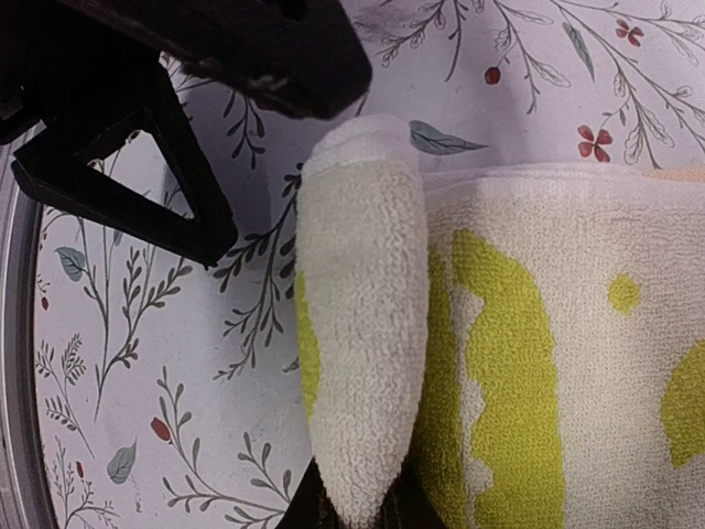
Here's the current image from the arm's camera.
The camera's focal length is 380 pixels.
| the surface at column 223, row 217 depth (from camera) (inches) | 4.5 |
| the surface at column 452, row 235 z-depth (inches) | 3.8 |
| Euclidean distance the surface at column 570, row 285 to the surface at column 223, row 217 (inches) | 4.1 |
